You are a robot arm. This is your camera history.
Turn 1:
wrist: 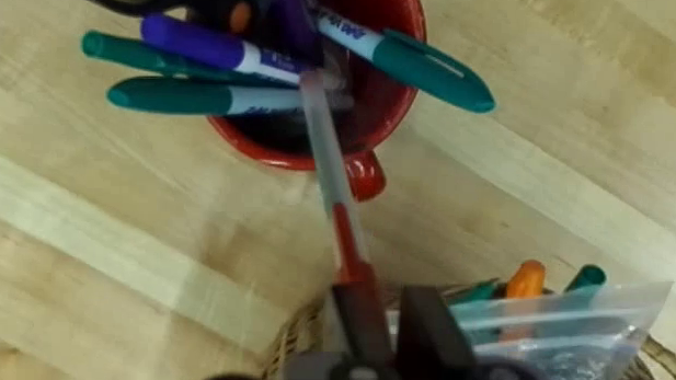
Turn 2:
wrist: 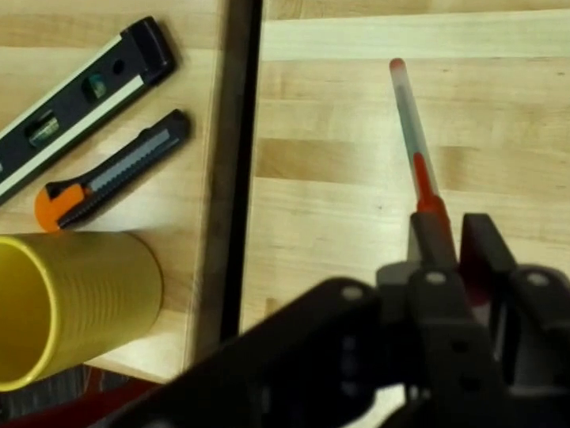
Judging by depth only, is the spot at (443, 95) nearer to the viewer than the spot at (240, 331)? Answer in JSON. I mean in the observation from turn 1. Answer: {"result": true}
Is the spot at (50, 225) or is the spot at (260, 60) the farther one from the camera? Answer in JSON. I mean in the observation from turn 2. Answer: {"result": "spot at (50, 225)"}
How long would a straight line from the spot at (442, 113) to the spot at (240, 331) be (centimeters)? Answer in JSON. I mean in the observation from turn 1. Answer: {"result_cm": 14.6}
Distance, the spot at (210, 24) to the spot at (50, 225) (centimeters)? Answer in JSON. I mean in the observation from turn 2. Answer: {"result_cm": 19.1}
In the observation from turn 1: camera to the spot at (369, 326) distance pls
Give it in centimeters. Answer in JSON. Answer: {"result_cm": 14.7}
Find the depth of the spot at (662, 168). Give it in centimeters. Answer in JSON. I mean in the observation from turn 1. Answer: {"result_cm": 43.6}
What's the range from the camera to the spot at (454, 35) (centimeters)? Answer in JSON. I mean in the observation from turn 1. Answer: {"result_cm": 40.2}
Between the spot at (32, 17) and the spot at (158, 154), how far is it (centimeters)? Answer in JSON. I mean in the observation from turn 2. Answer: {"result_cm": 17.2}
